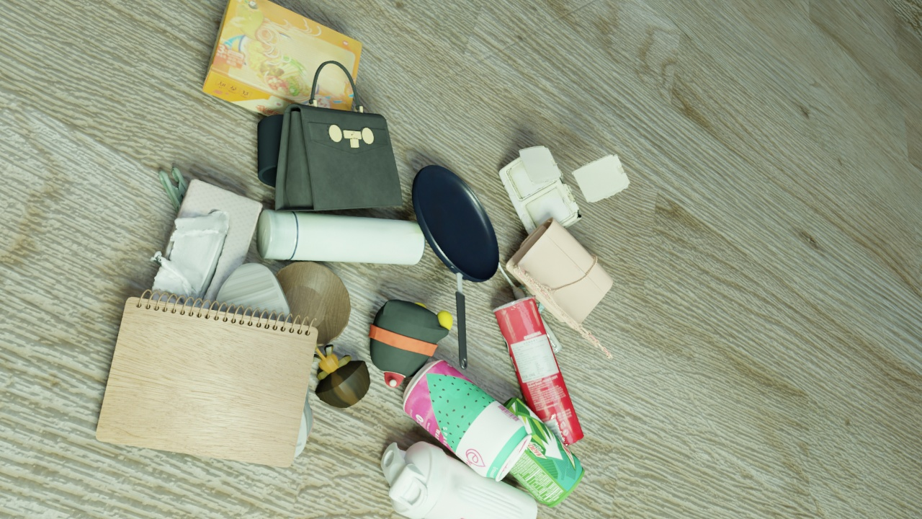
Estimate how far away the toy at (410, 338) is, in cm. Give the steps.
Edges: (445, 311), (390, 386)
Physical size ≈ 12.9 cm
Size in pixels = √((445 − 390)² + (386 − 311)²) = 93 px
Focal length ≈ 660 px
Distance = focal length × physical size ÷ size in pixels = 660 × 12.9 ÷ 93 = 91.5 cm
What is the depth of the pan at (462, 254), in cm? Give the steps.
Edges: (412, 183), (466, 368)
Physical size ≈ 28.4 cm
Size in pixels = √((466 − 412)² + (368 − 183)²) = 193 px
Distance = focal length × physical size ÷ size in pixels = 660 × 28.4 ÷ 193 = 97.1 cm
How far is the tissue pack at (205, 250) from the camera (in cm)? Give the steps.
Edges: (218, 187), (177, 295)
Physical size ≈ 14.0 cm
Size in pixels = √((218 − 177)² + (295 − 187)²) = 116 px
Distance = focal length × physical size ÷ size in pixels = 660 × 14.0 ÷ 116 = 79.7 cm
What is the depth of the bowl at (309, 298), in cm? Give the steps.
Edges: (294, 262), (326, 344)
Physical size ≈ 11.8 cm
Size in pixels = √((326 − 294)² + (344 − 262)²) = 88 px
Distance = focal length × physical size ÷ size in pixels = 660 × 11.8 ÷ 88 = 88.5 cm
